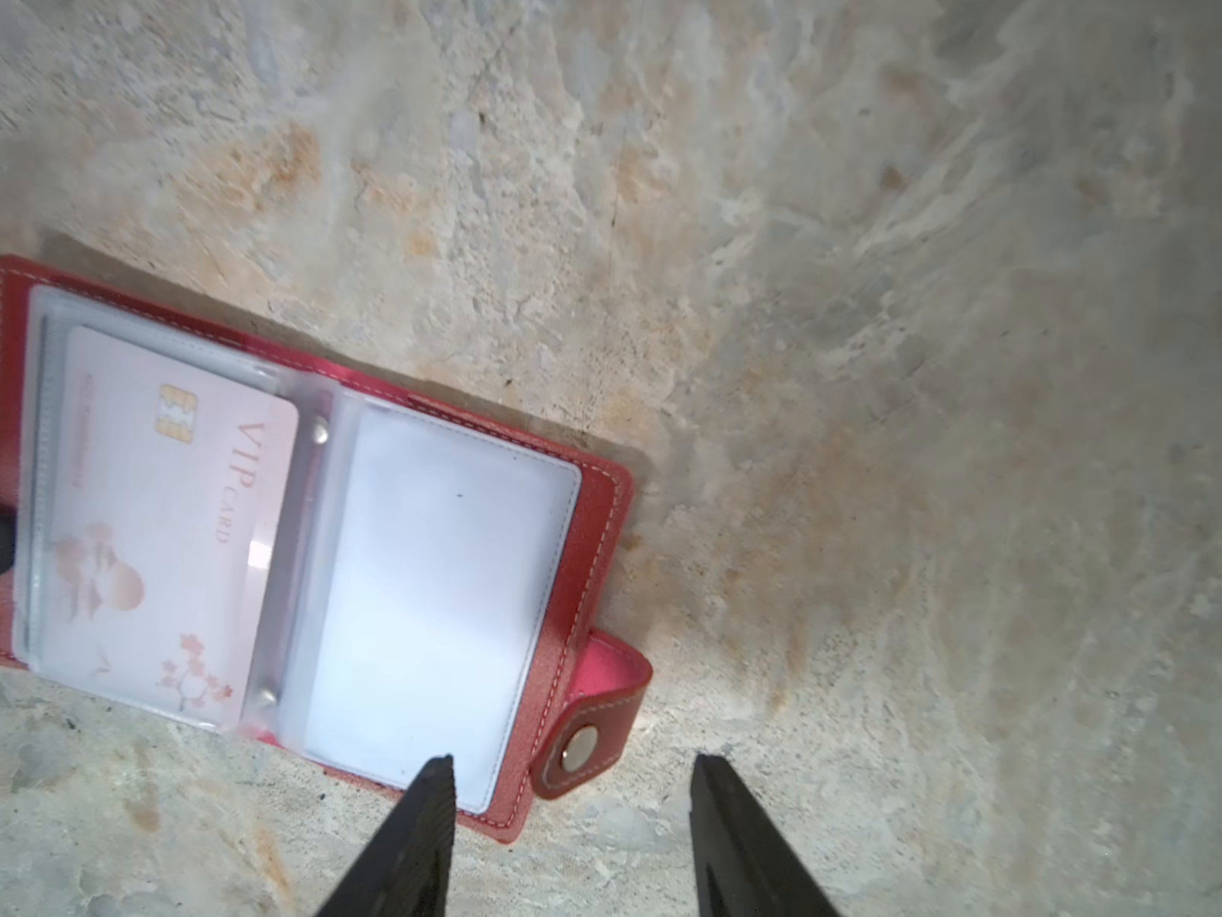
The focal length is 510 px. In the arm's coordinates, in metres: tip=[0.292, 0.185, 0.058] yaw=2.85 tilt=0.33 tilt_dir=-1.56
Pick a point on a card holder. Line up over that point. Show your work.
Card holder: pixel (315, 562)
Going straight down, the gripper lands at: (580, 686)
Gap right in the picture ≈ -0.070 m
Gap up in the picture ≈ 0.027 m
Picture right, in the arm's axes = (cos(yaw), sin(yaw)) = (cos(2.85), sin(2.85)) = (-0.958, 0.287)
Picture up, in the arm's axes = (-sin(yaw), cos(yaw)) = (-0.287, -0.958)
Move = gap right × picture right + gap up × picture up = -0.070 × (-0.958, 0.287) + 0.027 × (-0.287, -0.958) = (0.059, -0.046) m
New position = tip + move = (0.292, 0.185) + (0.059, -0.046) = (0.351, 0.139) m
Length of the move = √(0.059² + (-0.046)²) = 0.075 m
Lined up before moving (within 0.02 m)? 0.075 ≥ 0.02, so no
